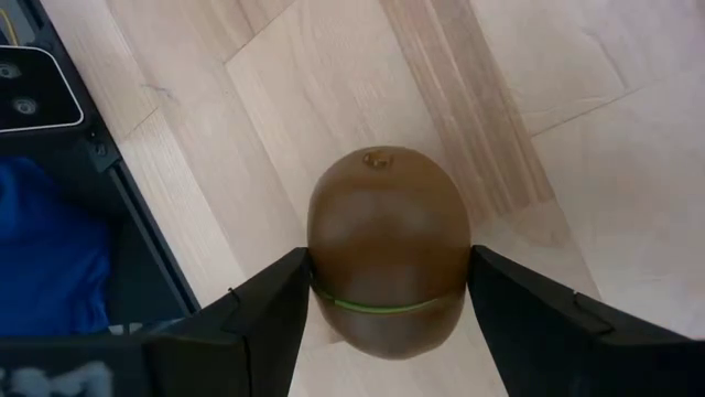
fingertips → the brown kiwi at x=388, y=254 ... 1.4cm.
